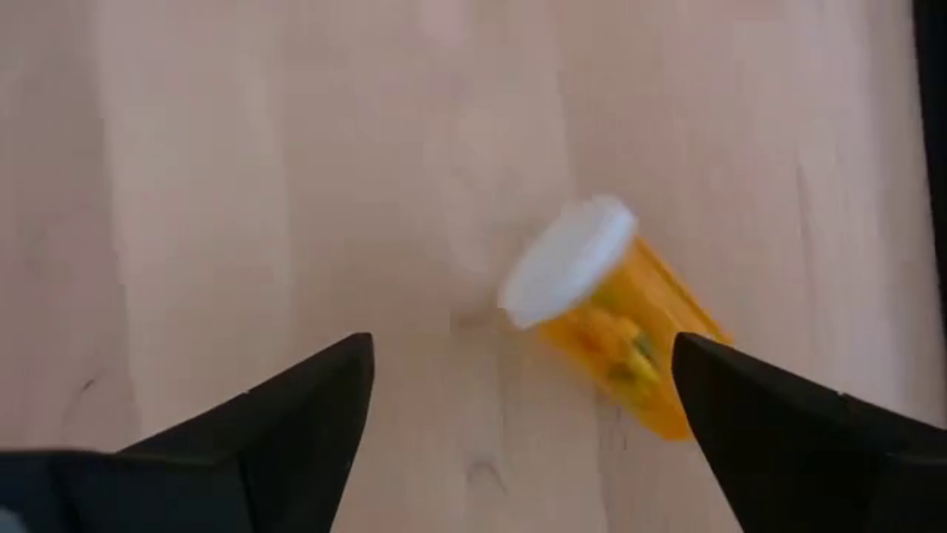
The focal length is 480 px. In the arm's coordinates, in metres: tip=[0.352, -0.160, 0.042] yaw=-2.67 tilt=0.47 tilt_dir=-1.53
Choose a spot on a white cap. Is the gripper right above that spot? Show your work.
White cap: pixel (527, 301)
Where the gripper would land: (479, 332)
Offset right in the image: about 0.009 m
Offset up in the image: about 0.011 m
Image right, in the arm's axes = (cos(yaw), sin(yaw)) = (cos(-2.67), sin(-2.67)) = (-0.891, -0.454)
Image up, in the arm's axes = (-sin(yaw), cos(yaw)) = (0.454, -0.891)
Move = offset right * image right + offset up * image up = 0.009 * (-0.891, -0.454) + 0.011 * (0.454, -0.891) = (-0.003, -0.014) m
Target = tip + move = (0.352, -0.160) + (-0.003, -0.014) = (0.349, -0.174) m
Length of the move = sqrt((-0.003)^2 + (-0.014)^2) = 0.014 m
Lined up (within 0.02 m)? 0.014 < 0.02, so yes
